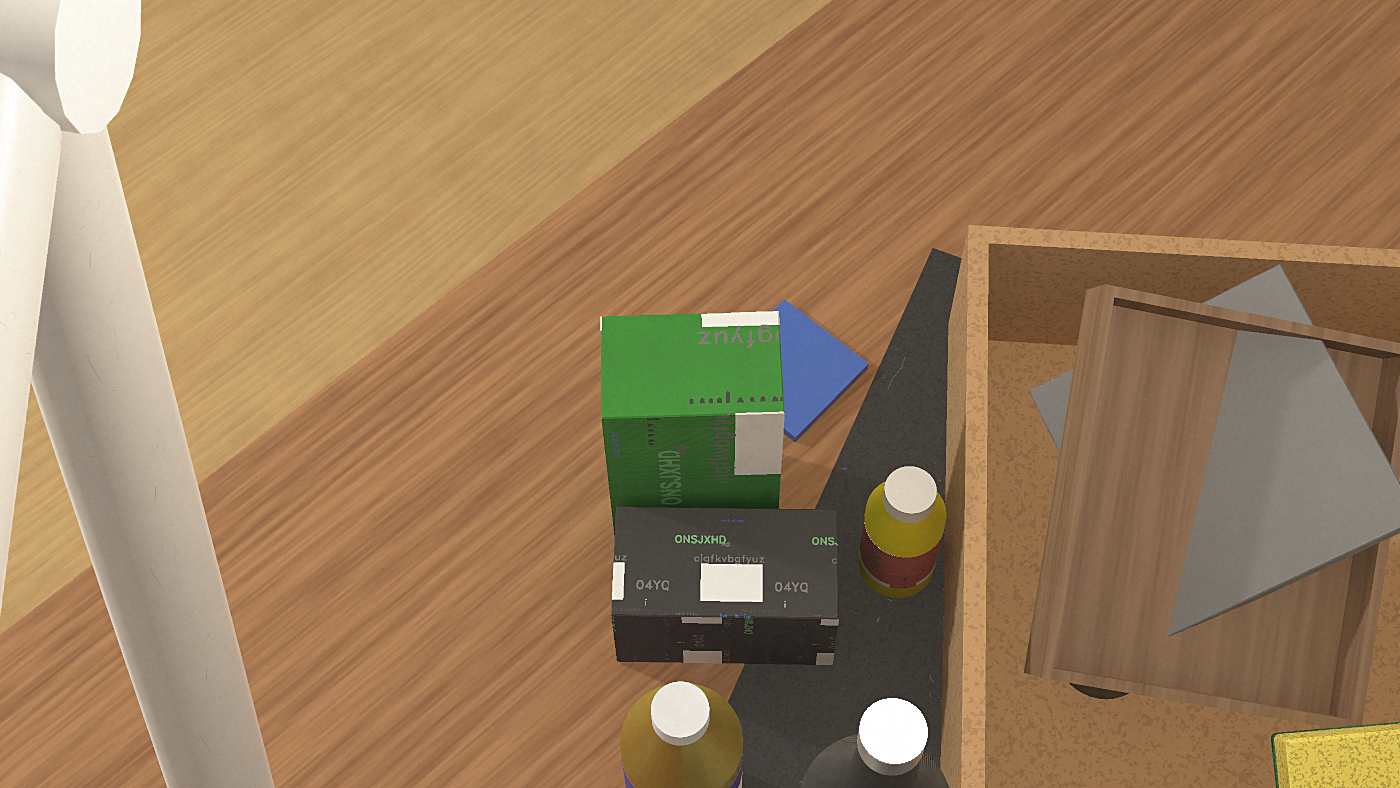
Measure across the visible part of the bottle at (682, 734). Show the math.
Physical size ≈ 6.4 cm
Edge pixels: (621, 734), (742, 734)
Size in the image = 742 - 621 = 121 px
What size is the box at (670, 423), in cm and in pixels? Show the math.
Physical size ≈ 10.0 cm
Edge pixels: (602, 426), (783, 420)
Size in the image = √((783 - 602)² + (426 - 420)²) = 181 px
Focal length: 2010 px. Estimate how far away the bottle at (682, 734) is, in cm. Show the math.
Depth = focal length × physical size / size in the image = 2010 × 6.4 / 121 = 106.3 cm
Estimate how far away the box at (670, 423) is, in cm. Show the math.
Depth = focal length × physical size / size in the image = 2010 × 10.0 / 181 = 111.0 cm
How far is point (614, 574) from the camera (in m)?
1.165
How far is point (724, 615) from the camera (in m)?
1.152
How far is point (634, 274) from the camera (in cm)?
135.0
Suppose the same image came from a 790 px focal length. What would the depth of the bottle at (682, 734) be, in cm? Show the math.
Depth = focal length × physical size / size in the image = 790 × 6.4 / 121 = 41.8 cm
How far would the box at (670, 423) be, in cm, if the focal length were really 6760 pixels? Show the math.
Depth = focal length × physical size / size in the image = 6760 × 10.0 / 181 = 373.5 cm
